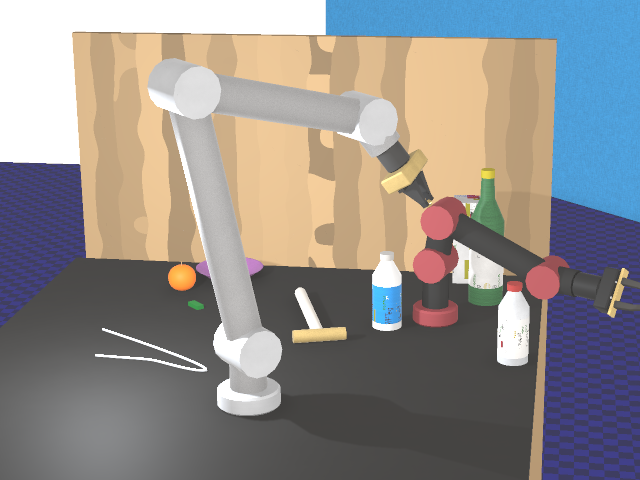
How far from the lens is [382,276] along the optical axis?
3019mm

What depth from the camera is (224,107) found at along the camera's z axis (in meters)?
2.49

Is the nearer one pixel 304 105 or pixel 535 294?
pixel 304 105

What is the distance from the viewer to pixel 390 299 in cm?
302.9

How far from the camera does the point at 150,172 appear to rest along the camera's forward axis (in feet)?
11.74

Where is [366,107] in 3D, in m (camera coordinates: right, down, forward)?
(0.087, -0.247, 2.698)

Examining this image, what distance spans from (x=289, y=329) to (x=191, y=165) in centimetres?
68.3

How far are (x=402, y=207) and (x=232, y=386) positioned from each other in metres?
0.97

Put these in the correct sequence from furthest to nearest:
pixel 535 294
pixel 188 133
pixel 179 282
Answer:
1. pixel 179 282
2. pixel 535 294
3. pixel 188 133

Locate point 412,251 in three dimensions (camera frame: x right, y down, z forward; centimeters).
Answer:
(22.6, 2.8, 352.2)

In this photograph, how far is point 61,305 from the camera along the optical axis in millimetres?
3229

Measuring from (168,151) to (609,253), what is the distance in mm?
3158

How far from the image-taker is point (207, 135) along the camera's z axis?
2464mm

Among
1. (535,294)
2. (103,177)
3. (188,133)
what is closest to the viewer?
(188,133)

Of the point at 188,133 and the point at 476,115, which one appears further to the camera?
the point at 476,115

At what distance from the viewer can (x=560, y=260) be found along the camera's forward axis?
119.87 inches

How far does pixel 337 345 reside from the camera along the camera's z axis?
2971 millimetres

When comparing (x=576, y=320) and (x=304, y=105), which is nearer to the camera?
(x=304, y=105)

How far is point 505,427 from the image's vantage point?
8.452 feet

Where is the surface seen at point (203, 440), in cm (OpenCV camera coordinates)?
(-20.5, 35.3, 254.0)

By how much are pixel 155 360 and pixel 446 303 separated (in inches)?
25.02

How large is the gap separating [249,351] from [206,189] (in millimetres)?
315

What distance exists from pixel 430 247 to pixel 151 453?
32.74 inches
